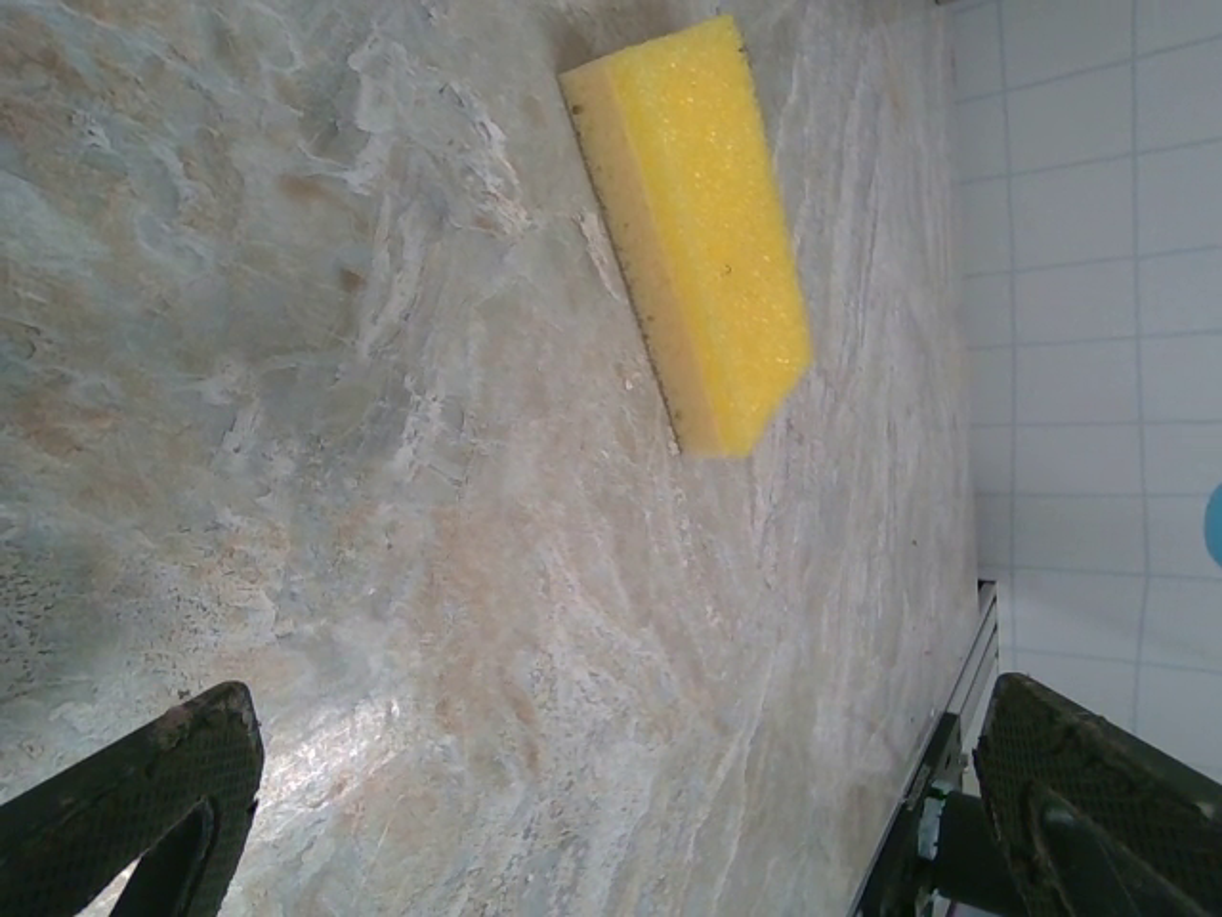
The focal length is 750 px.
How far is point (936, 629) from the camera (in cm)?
51.3
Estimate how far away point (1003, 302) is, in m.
0.645
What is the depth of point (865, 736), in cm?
38.8
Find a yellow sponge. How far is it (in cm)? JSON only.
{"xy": [663, 109], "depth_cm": 18.8}
